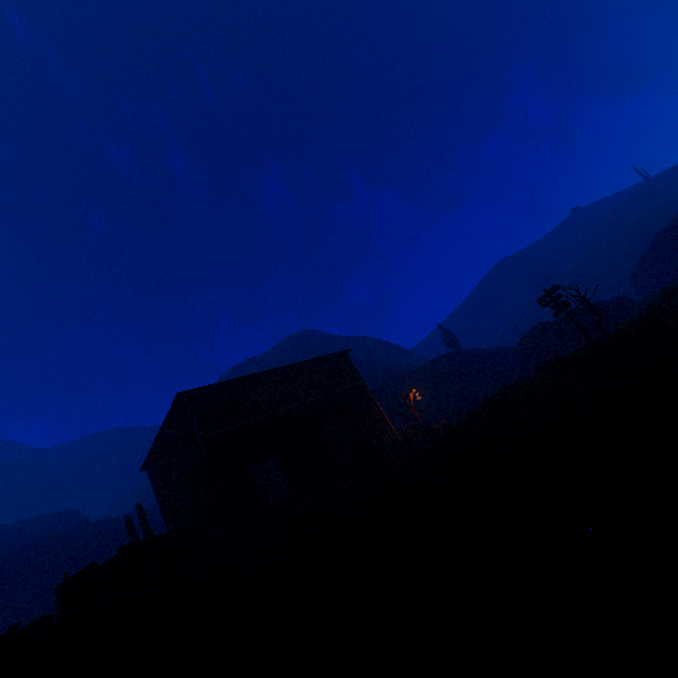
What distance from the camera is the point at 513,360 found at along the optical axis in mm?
42197

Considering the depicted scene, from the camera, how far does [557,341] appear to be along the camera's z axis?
32.0 metres

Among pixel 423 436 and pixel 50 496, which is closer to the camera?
pixel 423 436

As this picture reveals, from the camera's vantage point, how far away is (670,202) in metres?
56.0

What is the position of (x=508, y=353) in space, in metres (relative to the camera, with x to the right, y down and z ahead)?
(18.16, 1.42, 43.29)

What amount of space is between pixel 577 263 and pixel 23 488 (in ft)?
357

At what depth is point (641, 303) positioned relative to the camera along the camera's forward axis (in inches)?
1180

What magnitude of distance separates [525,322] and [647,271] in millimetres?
29384

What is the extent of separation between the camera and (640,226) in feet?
187

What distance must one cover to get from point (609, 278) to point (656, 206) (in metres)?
13.2

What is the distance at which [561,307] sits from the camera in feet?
65.1

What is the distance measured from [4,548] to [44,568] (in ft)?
45.8

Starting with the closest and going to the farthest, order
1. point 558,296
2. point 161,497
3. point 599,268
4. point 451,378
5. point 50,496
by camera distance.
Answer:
point 558,296 → point 161,497 → point 451,378 → point 599,268 → point 50,496

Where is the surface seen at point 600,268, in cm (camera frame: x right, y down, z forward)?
(3888, -1051, 5914)

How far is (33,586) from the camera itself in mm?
35587

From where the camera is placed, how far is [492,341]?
78.9 metres

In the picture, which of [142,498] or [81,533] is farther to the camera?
[142,498]

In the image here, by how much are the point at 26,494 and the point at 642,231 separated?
374 feet

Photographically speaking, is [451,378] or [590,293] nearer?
[451,378]

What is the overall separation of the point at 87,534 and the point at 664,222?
7848 cm

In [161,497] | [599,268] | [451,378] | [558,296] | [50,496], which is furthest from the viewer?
[50,496]

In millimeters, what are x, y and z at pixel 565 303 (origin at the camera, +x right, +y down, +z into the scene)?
(11036, -1775, 19578)

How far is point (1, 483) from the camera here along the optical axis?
82920mm
